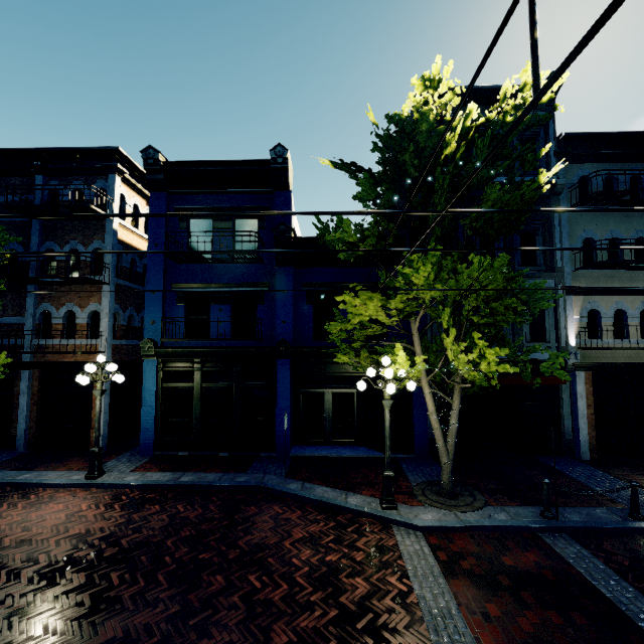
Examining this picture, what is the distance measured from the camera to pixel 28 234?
513 inches

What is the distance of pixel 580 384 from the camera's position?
11625 millimetres

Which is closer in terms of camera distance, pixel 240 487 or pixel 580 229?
pixel 240 487

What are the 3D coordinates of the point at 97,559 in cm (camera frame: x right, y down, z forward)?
(-433, 458, 620)

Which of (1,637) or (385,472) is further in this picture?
(385,472)

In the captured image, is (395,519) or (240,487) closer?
(395,519)

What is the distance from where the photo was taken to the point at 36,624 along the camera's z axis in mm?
4766

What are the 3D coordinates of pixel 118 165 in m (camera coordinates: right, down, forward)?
(-8.12, -6.23, 12.83)

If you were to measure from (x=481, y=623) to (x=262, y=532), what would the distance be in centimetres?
437

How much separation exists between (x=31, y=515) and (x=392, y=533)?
341 inches

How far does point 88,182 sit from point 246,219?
672 centimetres

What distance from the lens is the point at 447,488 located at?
8.49m

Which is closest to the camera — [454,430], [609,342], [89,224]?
[454,430]

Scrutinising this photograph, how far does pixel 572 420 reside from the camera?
1182cm

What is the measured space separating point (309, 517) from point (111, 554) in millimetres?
4101

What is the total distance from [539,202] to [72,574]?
17520 millimetres

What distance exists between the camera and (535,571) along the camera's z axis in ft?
19.3

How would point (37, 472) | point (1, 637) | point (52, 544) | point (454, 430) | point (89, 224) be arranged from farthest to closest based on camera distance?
point (89, 224) → point (37, 472) → point (454, 430) → point (52, 544) → point (1, 637)

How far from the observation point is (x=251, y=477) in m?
9.78

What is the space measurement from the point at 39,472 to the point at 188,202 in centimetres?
1050

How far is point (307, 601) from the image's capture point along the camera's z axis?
520 centimetres

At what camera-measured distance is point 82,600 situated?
5215 millimetres

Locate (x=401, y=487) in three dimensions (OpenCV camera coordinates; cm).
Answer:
(227, 469, 913)
